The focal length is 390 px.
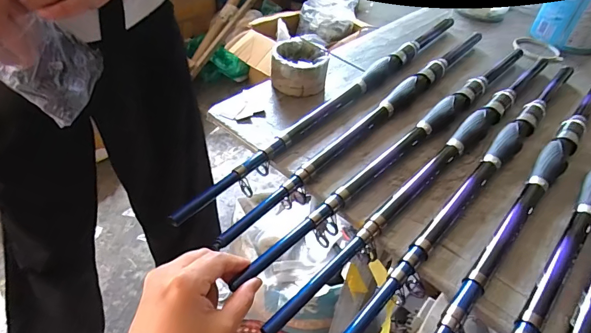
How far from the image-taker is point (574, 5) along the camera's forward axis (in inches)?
27.80

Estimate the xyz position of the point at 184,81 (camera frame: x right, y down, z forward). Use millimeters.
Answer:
(-203, -156, 709)

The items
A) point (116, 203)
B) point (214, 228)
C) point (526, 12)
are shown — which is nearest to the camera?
point (526, 12)

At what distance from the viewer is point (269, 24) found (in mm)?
1925

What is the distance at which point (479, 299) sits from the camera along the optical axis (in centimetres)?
34.4

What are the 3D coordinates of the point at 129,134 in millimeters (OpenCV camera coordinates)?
(-303, -58, 707)

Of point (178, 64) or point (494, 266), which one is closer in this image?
point (494, 266)

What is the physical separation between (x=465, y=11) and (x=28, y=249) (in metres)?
1.019

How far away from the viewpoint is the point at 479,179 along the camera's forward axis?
1.456ft

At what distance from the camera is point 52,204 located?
705mm

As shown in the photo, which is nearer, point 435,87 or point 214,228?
point 435,87

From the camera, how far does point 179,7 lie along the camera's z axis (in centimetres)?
179.3

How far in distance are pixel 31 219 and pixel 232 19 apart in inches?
62.59

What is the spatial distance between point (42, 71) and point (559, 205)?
1.932 feet

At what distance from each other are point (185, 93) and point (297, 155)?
355 millimetres

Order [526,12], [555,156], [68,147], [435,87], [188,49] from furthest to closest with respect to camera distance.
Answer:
1. [188,49]
2. [526,12]
3. [68,147]
4. [435,87]
5. [555,156]

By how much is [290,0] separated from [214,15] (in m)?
0.532

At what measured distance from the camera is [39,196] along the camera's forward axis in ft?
2.189

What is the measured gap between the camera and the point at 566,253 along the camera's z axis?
1.209ft

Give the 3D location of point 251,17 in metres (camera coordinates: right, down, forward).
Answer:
(-0.230, -0.782, 2.027)

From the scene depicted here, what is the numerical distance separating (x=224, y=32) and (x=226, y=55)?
0.374 feet

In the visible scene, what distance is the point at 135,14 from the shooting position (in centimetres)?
54.3

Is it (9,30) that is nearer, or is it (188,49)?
(9,30)
